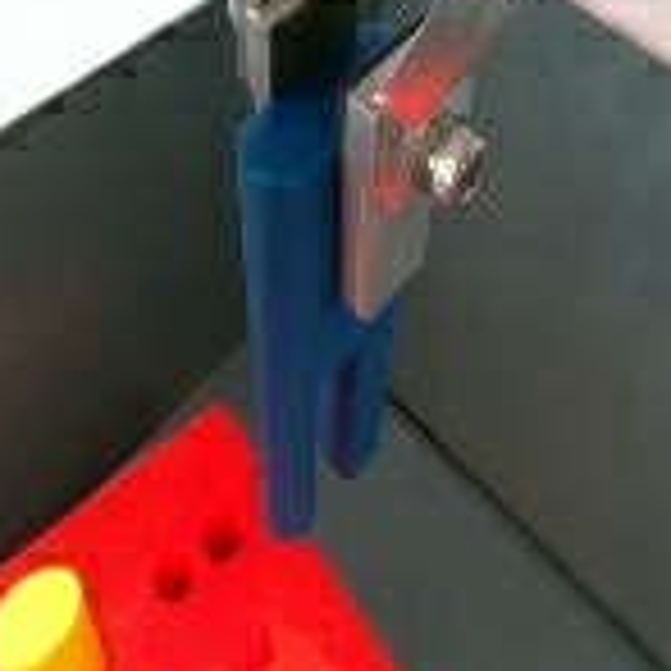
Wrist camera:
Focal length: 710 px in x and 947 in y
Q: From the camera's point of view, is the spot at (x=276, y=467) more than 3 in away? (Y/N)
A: Y.
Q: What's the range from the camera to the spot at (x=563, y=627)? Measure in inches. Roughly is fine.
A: 14 in.
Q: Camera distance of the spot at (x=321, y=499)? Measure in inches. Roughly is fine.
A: 15 in.
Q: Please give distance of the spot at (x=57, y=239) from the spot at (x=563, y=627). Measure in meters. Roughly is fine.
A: 0.28 m.
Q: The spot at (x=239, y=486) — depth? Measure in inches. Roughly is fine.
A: 13 in.
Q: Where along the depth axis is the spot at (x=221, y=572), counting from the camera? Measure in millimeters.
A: 307 mm.
